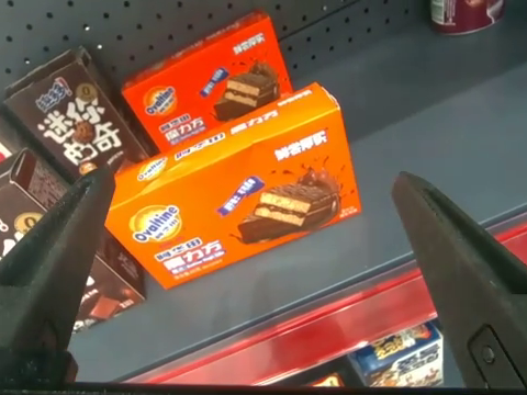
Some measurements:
Operator: real length of the orange box at 238,192 (centimetres)?
Robot: 17.1
Operator: the depth at the orange box at 238,192 (centimetres)?
Robot: 24.9
